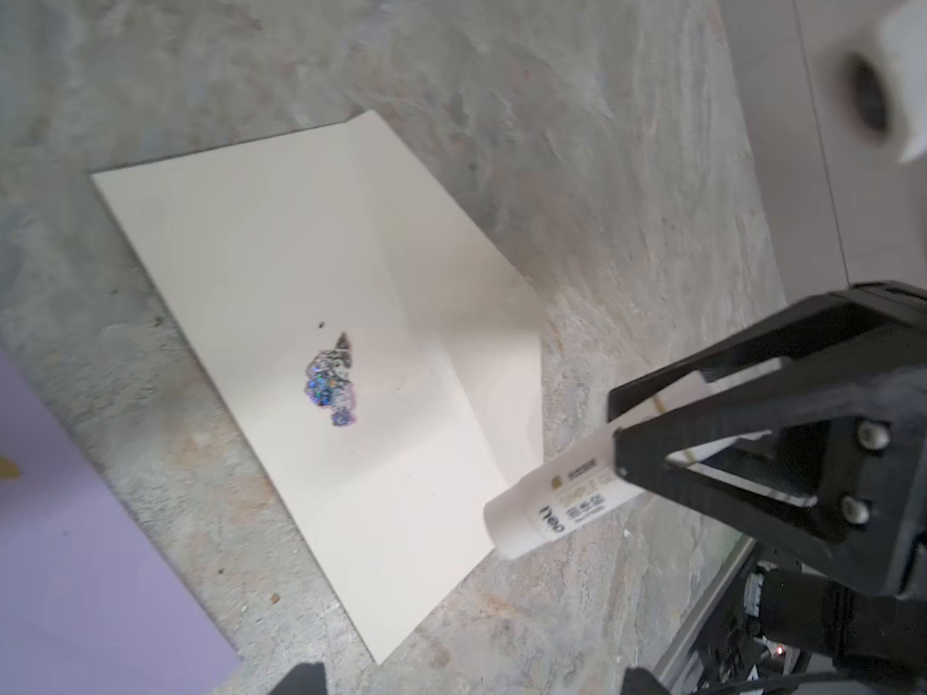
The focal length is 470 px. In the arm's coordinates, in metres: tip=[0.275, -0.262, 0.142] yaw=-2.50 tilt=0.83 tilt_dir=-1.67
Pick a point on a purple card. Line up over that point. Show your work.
Purple card: pixel (24, 645)
Going straight down, the gripper lands at: (279, 576)
Offset right in the picture: about -0.079 m
Offset up in the picture: about -0.011 m
Picture right, in the arm's axes = (cos(yaw), sin(yaw)) = (cos(-2.50), sin(-2.50)) = (-0.801, -0.598)
Picture up, in the arm's axes = (-sin(yaw), cos(yaw)) = (0.598, -0.801)
Move = offset right * picture right + offset up * picture up = -0.079 * (-0.801, -0.598) + (-0.011) * (0.598, -0.801) = (0.057, 0.056) m
Goal = tip + move = (0.275, -0.262) + (0.057, 0.056) = (0.332, -0.206) m
Distance to move = sqrt(0.057^2 + 0.056^2) = 0.080 m
Lined up already (within 0.02 m)? 0.080 >= 0.02, so no
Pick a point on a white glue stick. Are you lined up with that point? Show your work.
White glue stick: pixel (575, 488)
Going straight down, the gripper lands at: (279, 576)
Offset right in the picture: about 0.066 m
Offset up in the picture: about 0.035 m
Picture right, in the arm's axes = (cos(yaw), sin(yaw)) = (cos(-2.50), sin(-2.50)) = (-0.801, -0.598)
Picture up, in the arm's axes = (-sin(yaw), cos(yaw)) = (0.598, -0.801)
Move = offset right * picture right + offset up * picture up = 0.066 * (-0.801, -0.598) + 0.035 * (0.598, -0.801) = (-0.032, -0.068) m
Goal = tip + move = (0.275, -0.262) + (-0.032, -0.068) = (0.243, -0.330) m
Distance to move = sqrt((-0.032)^2 + (-0.068)^2) = 0.075 m
Lined up (within 0.02 m)? 0.075 >= 0.02, so no
